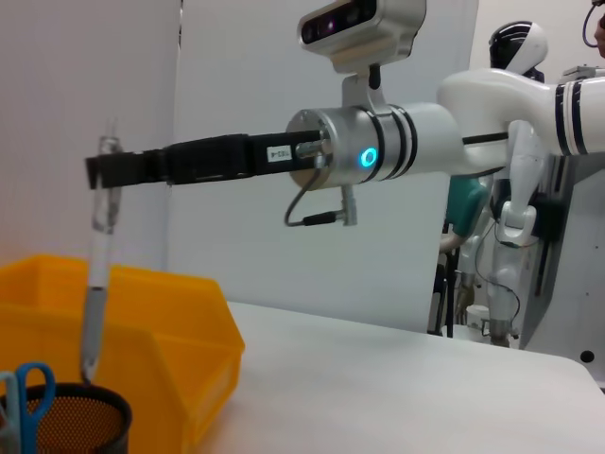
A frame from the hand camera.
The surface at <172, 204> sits 0.874 m from the camera.
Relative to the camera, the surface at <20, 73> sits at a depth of 0.506 m.
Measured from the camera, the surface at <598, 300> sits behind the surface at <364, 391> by 1.334 m.
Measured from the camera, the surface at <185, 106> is 0.841 m away.
